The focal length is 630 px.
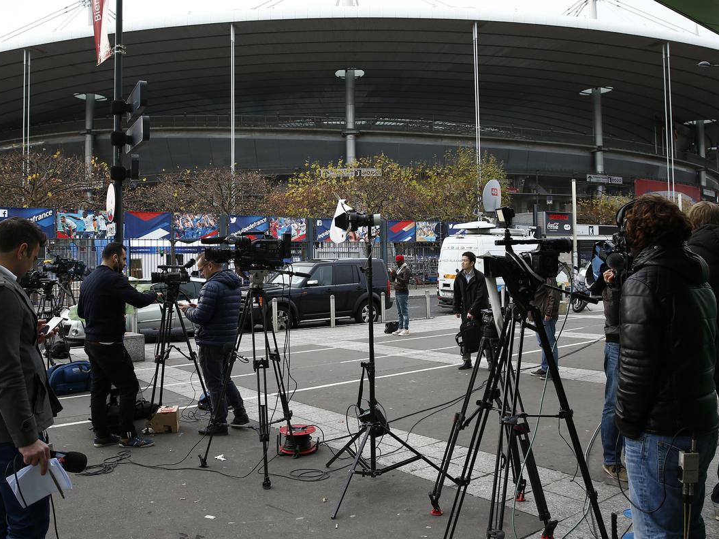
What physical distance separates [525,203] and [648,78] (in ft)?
47.0

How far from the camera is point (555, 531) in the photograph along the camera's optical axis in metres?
4.14

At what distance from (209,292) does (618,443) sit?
407 cm

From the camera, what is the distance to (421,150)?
5297 cm

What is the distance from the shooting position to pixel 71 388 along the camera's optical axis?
28.9 ft

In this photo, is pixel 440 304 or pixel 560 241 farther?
pixel 440 304

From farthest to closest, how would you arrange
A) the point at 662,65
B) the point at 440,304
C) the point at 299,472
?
the point at 662,65 > the point at 440,304 > the point at 299,472

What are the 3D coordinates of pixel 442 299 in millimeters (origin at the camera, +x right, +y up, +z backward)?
(2804, -998, -21458)

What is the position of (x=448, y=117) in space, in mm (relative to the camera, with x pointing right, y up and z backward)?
(8881, 15247, -63811)

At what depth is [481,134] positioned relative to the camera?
5457cm

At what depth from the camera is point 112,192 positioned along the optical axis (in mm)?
9682

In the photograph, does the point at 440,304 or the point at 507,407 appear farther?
the point at 440,304

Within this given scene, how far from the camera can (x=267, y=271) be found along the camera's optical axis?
579 centimetres

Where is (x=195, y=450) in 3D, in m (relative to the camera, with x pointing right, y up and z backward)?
(-1.58, -1.75, -6.08)

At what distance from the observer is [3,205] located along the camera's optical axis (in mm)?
32403

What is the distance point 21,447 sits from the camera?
9.29 ft

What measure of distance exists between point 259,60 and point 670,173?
4101 centimetres

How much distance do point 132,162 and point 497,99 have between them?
175 feet

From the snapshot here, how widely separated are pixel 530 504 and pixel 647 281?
2.43m

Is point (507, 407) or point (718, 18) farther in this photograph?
point (718, 18)

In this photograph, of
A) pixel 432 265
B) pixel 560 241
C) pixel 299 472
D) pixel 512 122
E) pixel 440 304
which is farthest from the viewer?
pixel 512 122

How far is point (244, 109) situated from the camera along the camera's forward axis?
60.3 meters

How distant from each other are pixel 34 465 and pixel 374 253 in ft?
82.1
